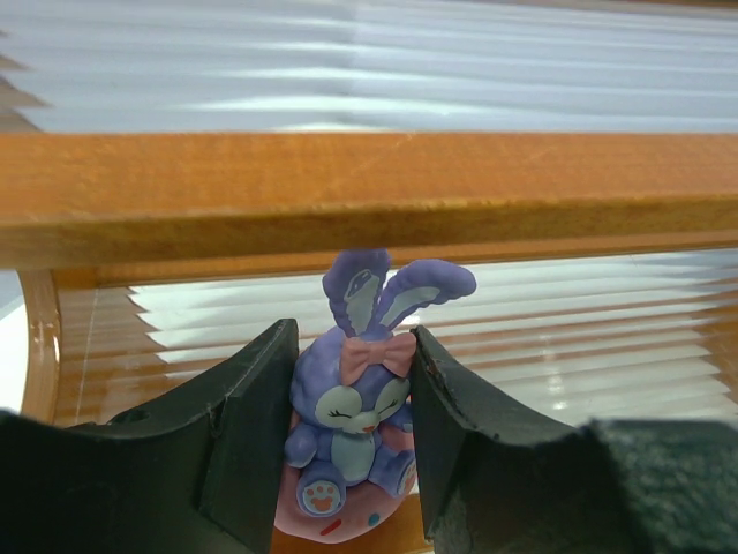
Hey, which is nearer the camera, the surface at (57, 311) or the surface at (540, 226)?
Options: the surface at (57, 311) | the surface at (540, 226)
the surface at (540, 226)

camera to the surface at (409, 343) distance pls
Report lengths in inches.
5 inches

Give the depth of the surface at (451, 225) relative to the camera.
Options: 6 inches | 1 inch | 3 inches
3 inches

what is distance between the surface at (451, 225) and the surface at (73, 166)
Options: 4 inches | 2 inches | 7 inches | 1 inch
2 inches

